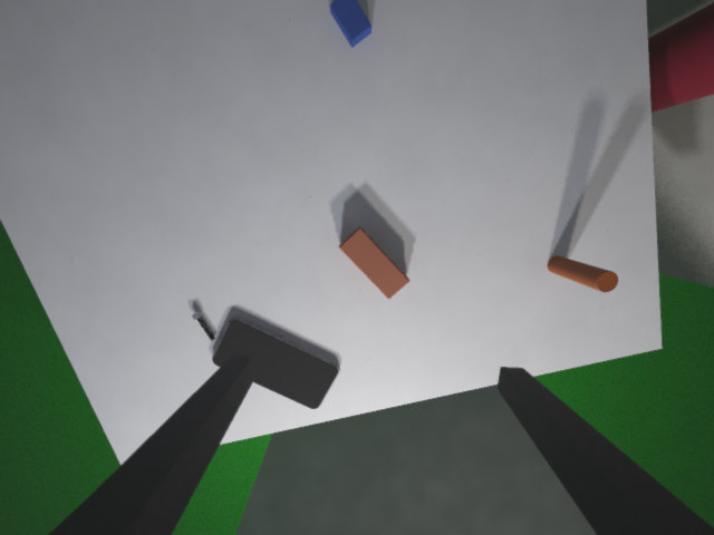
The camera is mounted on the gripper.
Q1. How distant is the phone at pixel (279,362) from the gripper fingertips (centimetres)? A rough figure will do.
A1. About 29 centimetres.

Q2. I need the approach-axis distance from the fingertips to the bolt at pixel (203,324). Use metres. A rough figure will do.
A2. About 0.24 metres.

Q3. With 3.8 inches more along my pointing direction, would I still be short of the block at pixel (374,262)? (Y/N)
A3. Y.

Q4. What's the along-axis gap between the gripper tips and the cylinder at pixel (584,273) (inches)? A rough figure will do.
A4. About 7 inches.

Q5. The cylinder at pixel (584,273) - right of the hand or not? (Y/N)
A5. Y.

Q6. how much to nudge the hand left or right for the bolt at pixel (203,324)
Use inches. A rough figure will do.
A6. Left: 7 inches.

